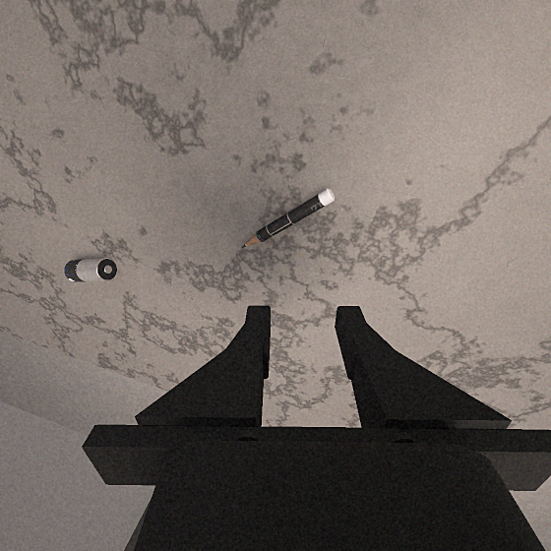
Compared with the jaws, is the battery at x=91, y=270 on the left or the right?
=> The answer is left.
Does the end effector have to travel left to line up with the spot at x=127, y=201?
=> yes
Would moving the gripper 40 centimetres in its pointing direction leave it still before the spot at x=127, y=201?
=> no
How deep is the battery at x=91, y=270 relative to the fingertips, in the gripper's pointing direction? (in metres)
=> The battery at x=91, y=270: 0.161 metres.
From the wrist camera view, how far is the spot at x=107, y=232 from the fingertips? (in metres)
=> My estimate: 0.264 metres.
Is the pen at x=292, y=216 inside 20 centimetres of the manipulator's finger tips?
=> yes
